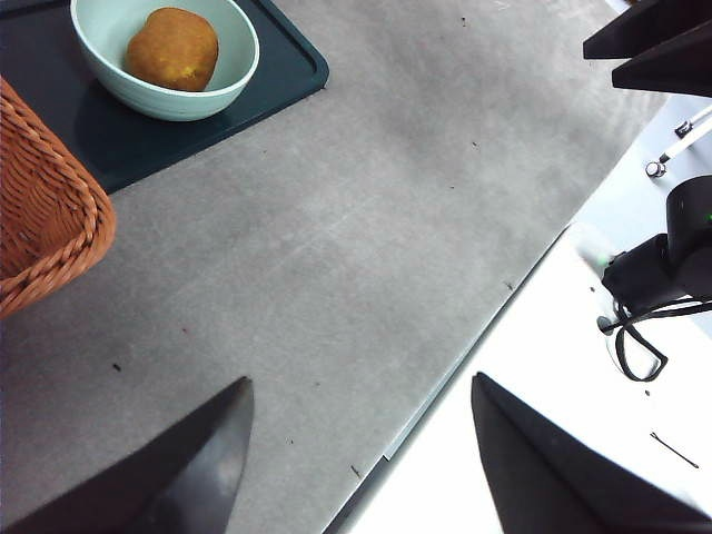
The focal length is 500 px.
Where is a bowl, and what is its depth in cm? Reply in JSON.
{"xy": [105, 22], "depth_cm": 35.6}
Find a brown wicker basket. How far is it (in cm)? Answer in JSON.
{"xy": [58, 219], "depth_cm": 27.4}
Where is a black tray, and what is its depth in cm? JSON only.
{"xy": [122, 145], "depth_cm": 35.4}
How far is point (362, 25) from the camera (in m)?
0.533
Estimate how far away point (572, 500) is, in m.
0.074
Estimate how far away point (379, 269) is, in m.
0.403
